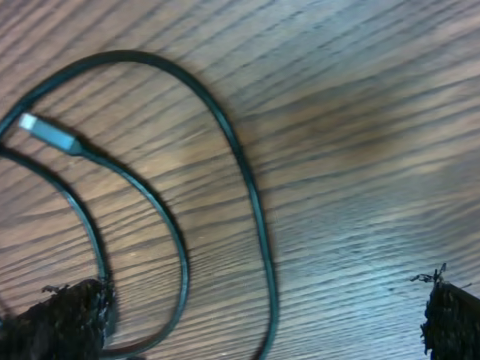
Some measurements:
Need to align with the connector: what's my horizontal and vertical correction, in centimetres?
Left: 10.4 centimetres and up: 2.5 centimetres

